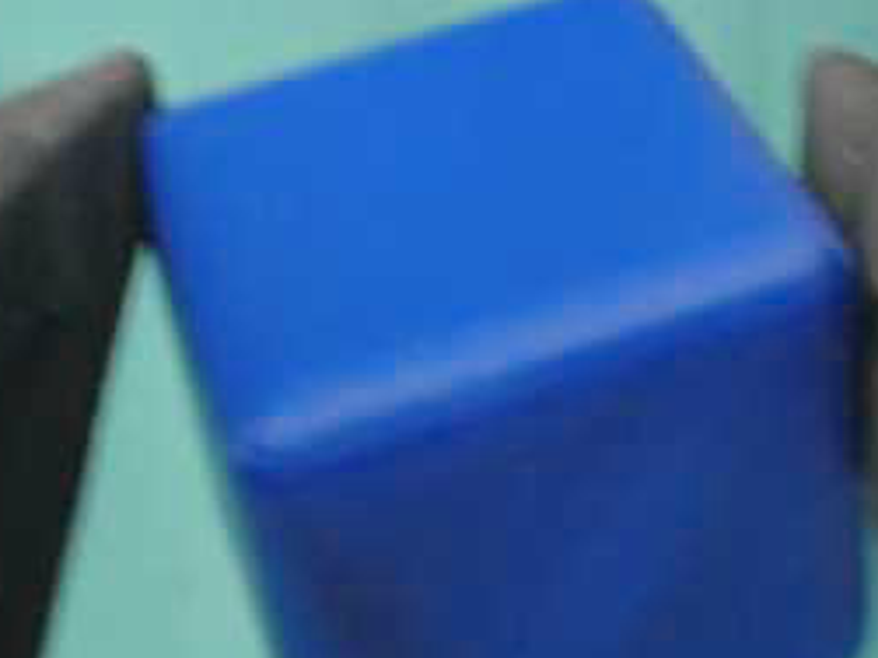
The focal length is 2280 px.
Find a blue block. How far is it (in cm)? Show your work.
Pixel: (519, 309)
Opposite edges: (233, 484), (854, 300)
Size in the image = sqrt((854 - 233)^2 + (484 - 300)^2) = 648 px
True size ≈ 3.5 cm
Distance from the camera = focal length * true size / size in the image = 2280 * 3.5 / 648 = 12.3 cm
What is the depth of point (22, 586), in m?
0.125
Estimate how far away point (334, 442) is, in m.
0.110
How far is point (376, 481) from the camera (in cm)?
11.1
